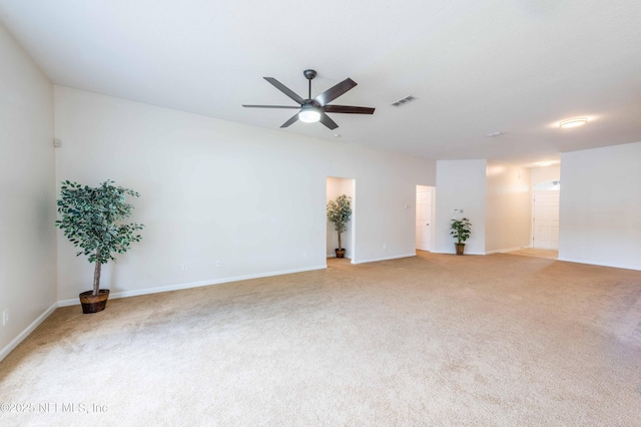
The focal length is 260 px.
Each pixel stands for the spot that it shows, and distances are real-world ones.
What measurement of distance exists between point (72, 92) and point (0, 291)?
268 centimetres

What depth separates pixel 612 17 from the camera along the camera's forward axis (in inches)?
83.0

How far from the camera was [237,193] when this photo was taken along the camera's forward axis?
189 inches

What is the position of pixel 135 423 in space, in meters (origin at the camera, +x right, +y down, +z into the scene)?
(-1.14, 1.29, 1.62)

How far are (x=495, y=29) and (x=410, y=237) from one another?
576cm

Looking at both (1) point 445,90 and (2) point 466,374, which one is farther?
(1) point 445,90

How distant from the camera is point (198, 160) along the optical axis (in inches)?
175

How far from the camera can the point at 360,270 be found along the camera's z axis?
570 cm

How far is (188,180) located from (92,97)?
5.30ft

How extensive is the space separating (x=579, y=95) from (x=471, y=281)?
3.18m

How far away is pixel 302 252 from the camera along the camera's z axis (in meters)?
5.58

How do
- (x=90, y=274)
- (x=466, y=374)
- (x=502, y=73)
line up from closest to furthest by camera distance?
(x=466, y=374)
(x=502, y=73)
(x=90, y=274)

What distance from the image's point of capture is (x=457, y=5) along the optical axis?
202cm

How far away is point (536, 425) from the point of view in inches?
63.6

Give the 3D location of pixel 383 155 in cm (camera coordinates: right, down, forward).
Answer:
(163, -150, 684)

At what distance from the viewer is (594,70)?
286 cm

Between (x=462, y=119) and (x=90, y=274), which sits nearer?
(x=90, y=274)

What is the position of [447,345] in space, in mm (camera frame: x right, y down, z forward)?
(1239, 1288, 2576)

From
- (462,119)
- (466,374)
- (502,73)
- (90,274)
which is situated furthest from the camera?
(462,119)

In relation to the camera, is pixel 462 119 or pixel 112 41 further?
pixel 462 119

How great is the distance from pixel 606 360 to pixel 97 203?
5465 millimetres

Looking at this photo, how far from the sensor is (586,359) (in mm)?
2326

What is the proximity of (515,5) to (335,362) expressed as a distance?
3.19m
